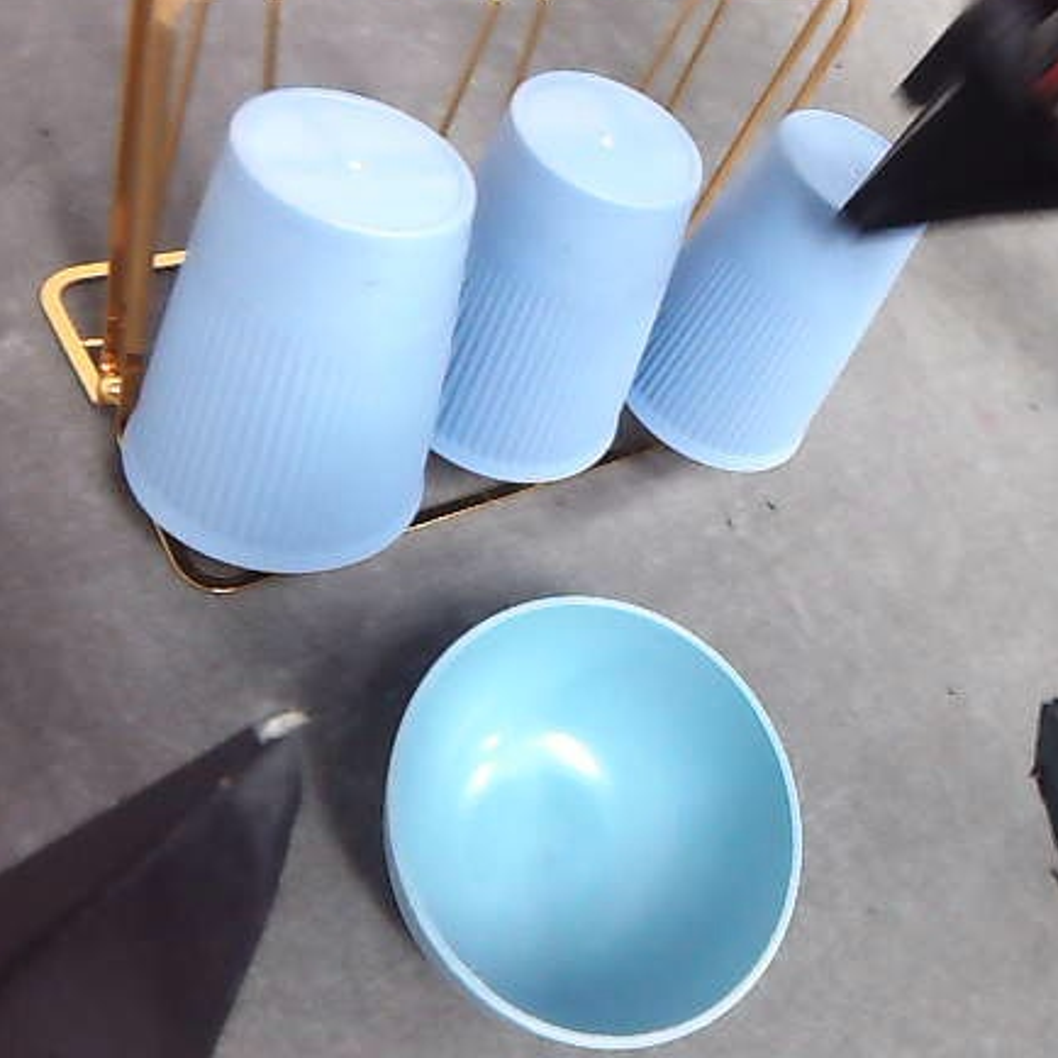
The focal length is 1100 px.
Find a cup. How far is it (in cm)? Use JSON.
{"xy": [276, 437], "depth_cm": 28.1}
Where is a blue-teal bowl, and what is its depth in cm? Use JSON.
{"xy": [591, 827], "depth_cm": 34.2}
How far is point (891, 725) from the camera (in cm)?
43.6
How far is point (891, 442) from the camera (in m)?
0.53
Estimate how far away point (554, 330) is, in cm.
32.7
